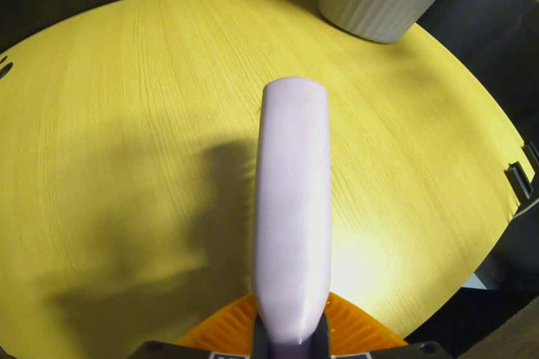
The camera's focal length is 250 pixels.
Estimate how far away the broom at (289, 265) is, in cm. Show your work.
Real size ≈ 3.3 cm
Endpoints: (252, 265), (330, 267)
Size in pixels = √((330 − 252)² + (267 − 265)²) = 78 px
Depth = focal length × real size / size in pixels = 250 × 3.3 / 78 = 10.6 cm
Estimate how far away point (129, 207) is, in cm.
17.5
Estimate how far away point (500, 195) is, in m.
0.264
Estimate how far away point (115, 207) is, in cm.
17.1
